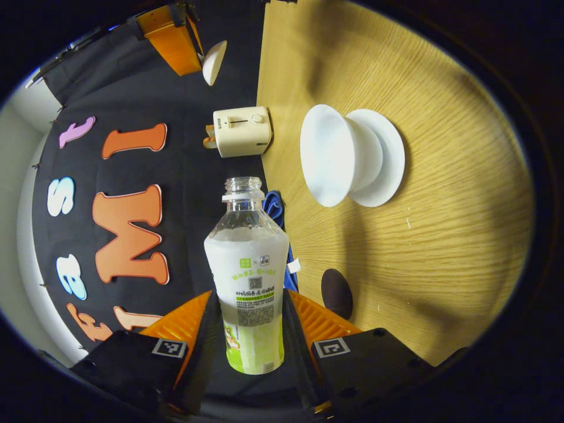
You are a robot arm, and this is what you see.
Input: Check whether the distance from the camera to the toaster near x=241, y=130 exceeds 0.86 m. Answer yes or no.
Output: no
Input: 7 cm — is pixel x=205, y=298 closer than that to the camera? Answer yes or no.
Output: no
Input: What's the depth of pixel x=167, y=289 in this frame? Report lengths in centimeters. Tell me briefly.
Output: In camera coordinates, pixel x=167, y=289 has a depth of 41.6 cm.
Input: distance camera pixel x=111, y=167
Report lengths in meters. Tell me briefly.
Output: Pixel x=111, y=167 appears at a camera distance of 0.424 m.
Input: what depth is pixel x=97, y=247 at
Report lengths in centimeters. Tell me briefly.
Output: From the viewpoint of this photo, pixel x=97, y=247 is 36.8 cm away.
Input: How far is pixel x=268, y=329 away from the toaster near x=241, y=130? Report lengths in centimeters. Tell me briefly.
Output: Going straight from pixel x=268, y=329 to the toaster near x=241, y=130 covers 44.4 cm.
